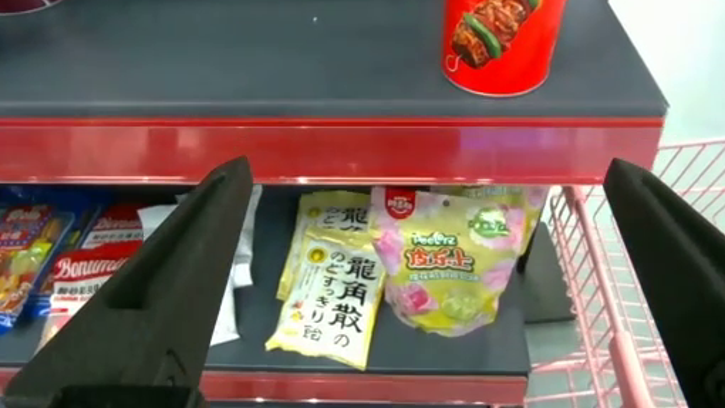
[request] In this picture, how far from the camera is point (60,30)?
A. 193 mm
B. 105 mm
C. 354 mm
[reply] C
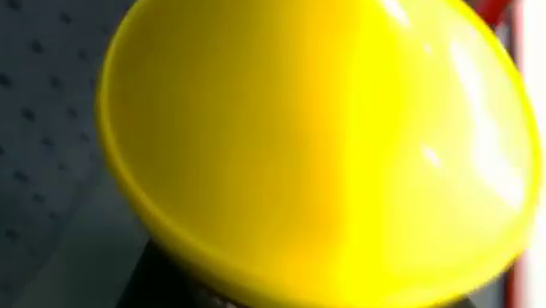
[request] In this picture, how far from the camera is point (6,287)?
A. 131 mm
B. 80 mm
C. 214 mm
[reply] C
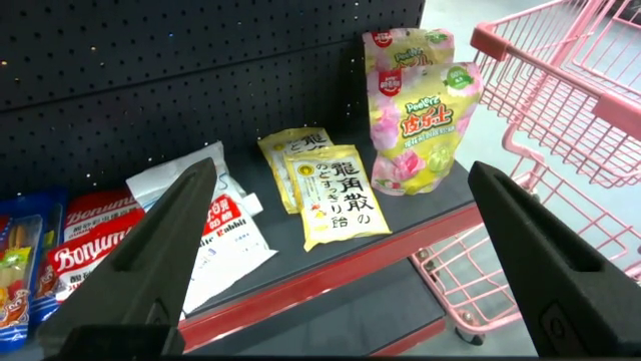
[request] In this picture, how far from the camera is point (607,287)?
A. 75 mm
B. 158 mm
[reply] A
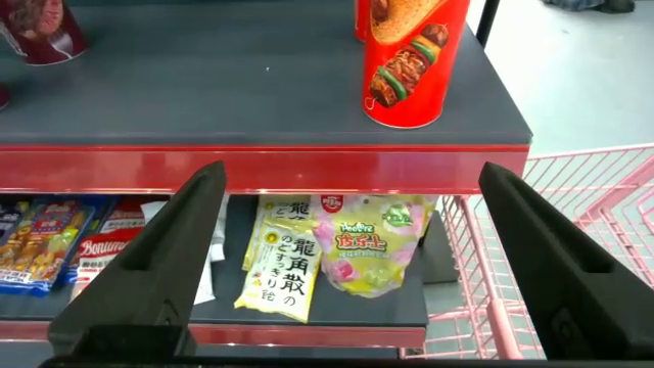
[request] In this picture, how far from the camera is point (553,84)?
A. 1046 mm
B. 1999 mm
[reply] B
